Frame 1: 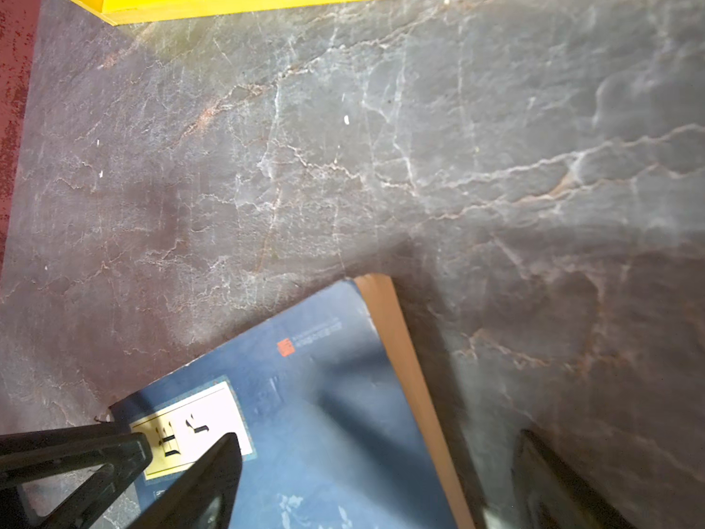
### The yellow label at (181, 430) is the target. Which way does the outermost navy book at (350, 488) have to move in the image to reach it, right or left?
left

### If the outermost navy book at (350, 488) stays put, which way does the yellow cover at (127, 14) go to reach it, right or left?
right

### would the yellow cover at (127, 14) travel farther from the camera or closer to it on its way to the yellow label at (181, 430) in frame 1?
closer

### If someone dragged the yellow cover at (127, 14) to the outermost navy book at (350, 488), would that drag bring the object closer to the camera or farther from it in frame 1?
closer

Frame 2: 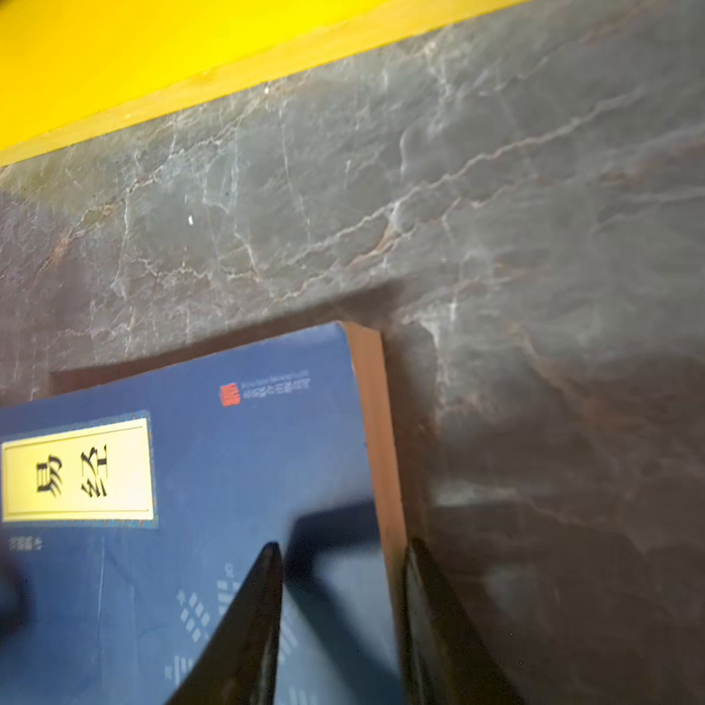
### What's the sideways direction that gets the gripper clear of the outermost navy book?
right

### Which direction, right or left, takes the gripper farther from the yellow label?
right

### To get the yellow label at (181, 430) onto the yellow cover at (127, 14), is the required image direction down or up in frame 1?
up

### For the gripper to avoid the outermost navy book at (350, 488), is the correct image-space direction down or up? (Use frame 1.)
up

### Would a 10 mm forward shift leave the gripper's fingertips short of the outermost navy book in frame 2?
yep

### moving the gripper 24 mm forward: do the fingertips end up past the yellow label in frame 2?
nope

